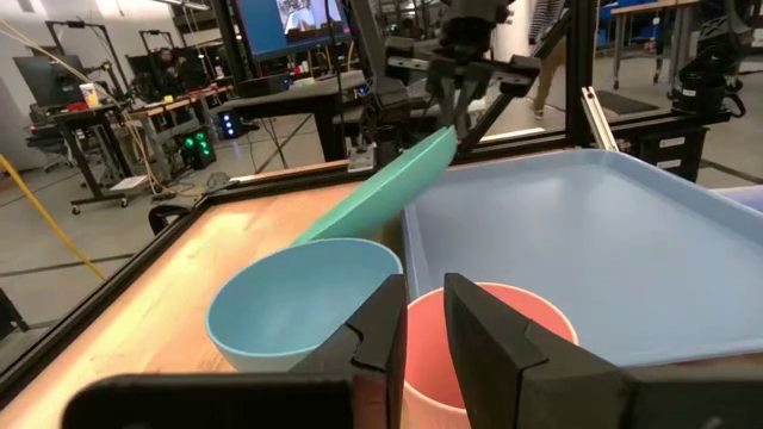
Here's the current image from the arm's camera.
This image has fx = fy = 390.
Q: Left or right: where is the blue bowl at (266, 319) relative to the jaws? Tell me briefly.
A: Left, that's it.
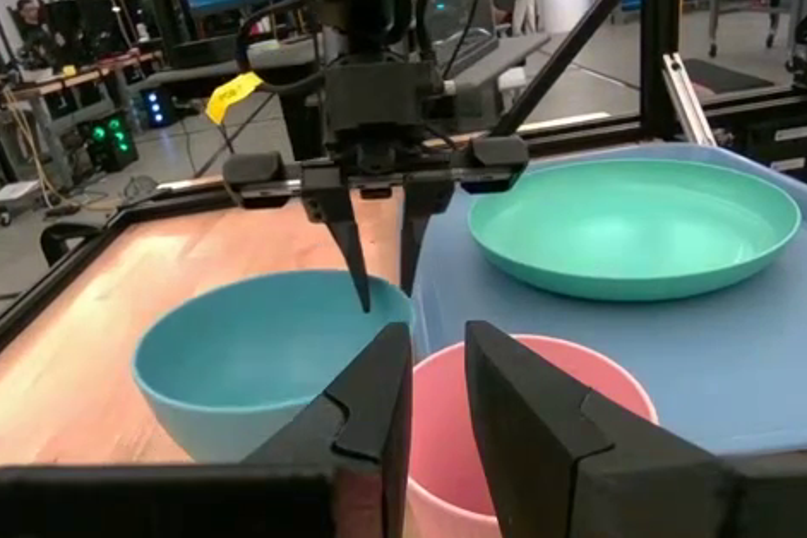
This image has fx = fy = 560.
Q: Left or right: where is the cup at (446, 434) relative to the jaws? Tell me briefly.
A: Right, that's it.
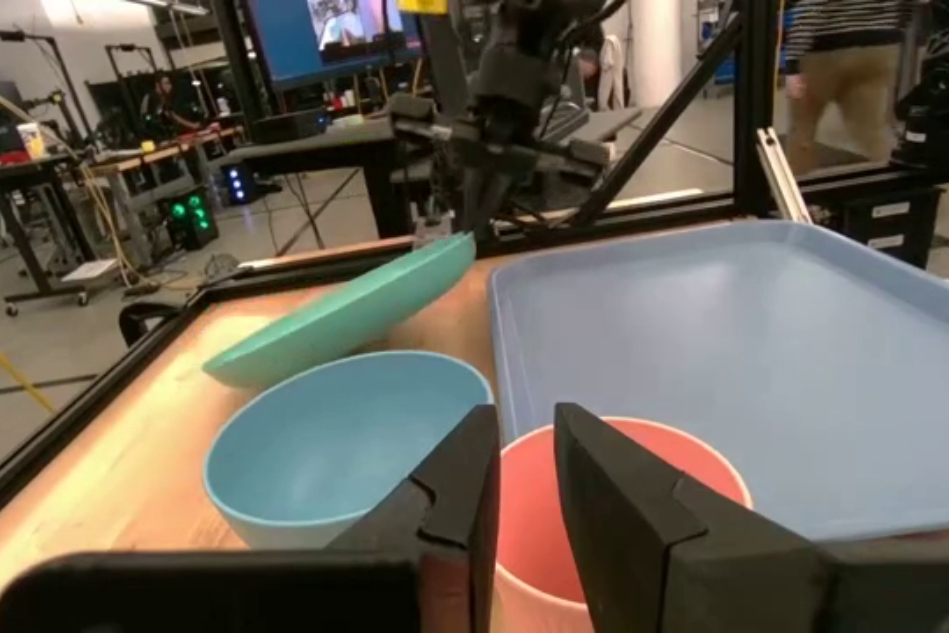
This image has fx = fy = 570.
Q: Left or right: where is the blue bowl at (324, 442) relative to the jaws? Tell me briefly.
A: Left, that's it.
